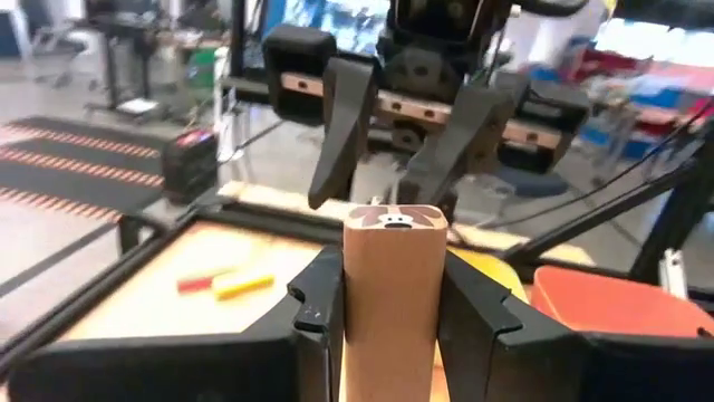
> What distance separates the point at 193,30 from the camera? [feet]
13 feet
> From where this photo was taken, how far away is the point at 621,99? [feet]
11 feet
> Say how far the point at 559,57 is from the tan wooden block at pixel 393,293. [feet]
18 feet
